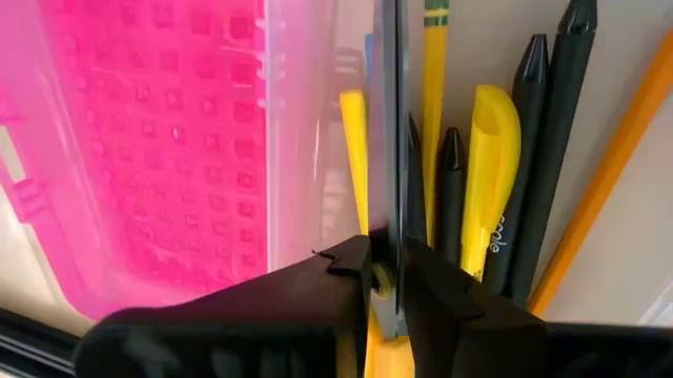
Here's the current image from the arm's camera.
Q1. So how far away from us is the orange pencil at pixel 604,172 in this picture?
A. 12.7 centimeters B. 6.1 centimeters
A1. A.

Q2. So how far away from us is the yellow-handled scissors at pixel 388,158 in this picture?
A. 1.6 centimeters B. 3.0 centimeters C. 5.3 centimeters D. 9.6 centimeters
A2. D.

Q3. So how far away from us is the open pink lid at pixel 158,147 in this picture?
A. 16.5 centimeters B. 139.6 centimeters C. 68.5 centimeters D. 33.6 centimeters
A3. A.

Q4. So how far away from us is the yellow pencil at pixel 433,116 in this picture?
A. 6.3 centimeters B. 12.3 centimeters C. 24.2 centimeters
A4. B.

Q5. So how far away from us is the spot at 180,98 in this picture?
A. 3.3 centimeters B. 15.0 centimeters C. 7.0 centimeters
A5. B.

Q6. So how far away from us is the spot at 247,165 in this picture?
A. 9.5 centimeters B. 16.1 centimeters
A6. B.

